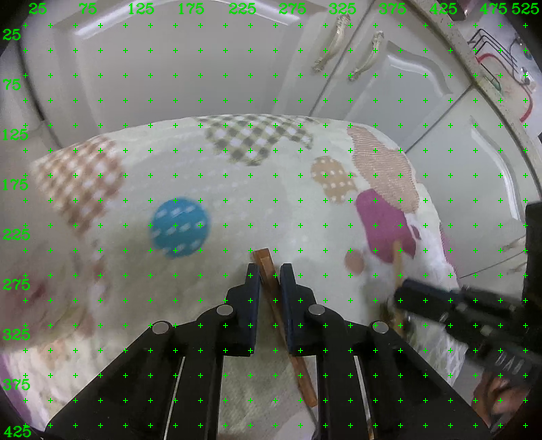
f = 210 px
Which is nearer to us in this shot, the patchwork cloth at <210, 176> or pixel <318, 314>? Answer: Pixel <318, 314>.
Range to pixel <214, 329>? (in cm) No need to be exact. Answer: 7 centimetres.
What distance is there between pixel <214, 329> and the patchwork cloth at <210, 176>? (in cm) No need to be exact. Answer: 11 centimetres.
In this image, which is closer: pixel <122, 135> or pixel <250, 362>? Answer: Pixel <250, 362>.
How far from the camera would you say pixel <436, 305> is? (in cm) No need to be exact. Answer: 9 centimetres.
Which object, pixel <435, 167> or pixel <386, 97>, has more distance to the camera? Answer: Pixel <435, 167>.
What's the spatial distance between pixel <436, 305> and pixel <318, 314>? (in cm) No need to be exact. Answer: 9 centimetres.
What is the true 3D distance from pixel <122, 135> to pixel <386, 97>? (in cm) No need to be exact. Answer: 44 centimetres.
